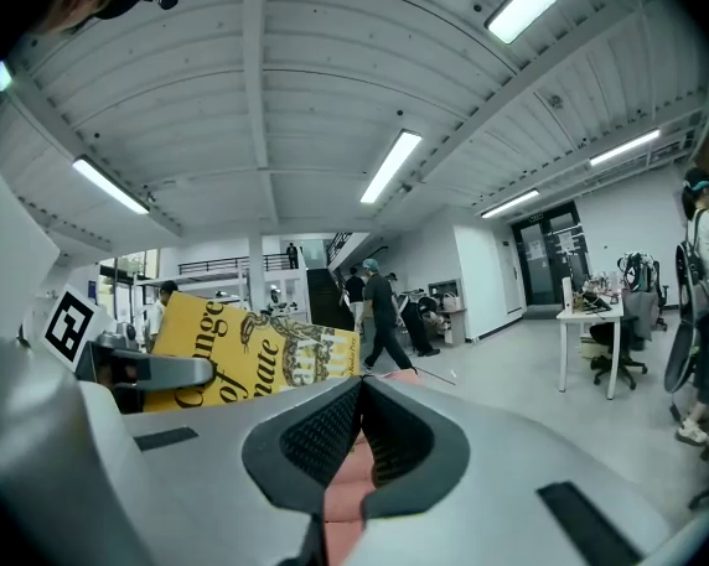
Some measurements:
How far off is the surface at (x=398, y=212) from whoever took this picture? Around 3.62 m
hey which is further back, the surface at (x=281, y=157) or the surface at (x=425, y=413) The surface at (x=281, y=157)
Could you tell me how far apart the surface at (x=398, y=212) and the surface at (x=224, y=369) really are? Around 3.92 m
